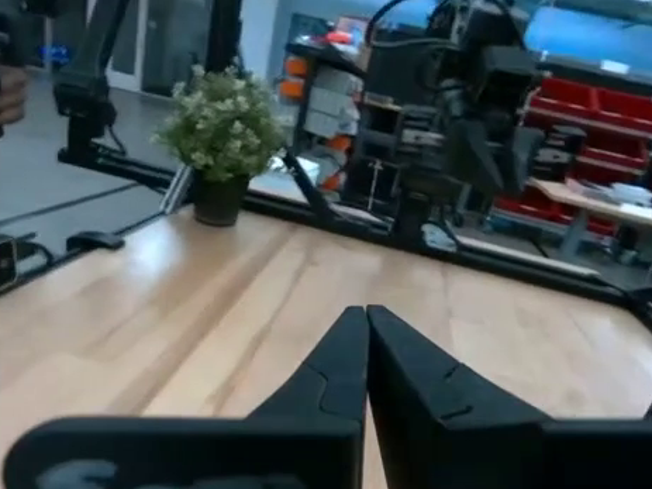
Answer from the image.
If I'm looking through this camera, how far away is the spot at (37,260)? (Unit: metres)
about 0.452 m
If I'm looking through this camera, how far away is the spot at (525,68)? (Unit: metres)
about 0.414 m
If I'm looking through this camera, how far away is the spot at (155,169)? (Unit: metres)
about 0.804 m
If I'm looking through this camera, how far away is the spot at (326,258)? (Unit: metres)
about 0.652 m
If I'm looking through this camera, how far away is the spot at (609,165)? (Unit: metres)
about 4.058 m
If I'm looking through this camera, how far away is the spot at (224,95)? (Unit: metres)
about 0.592 m
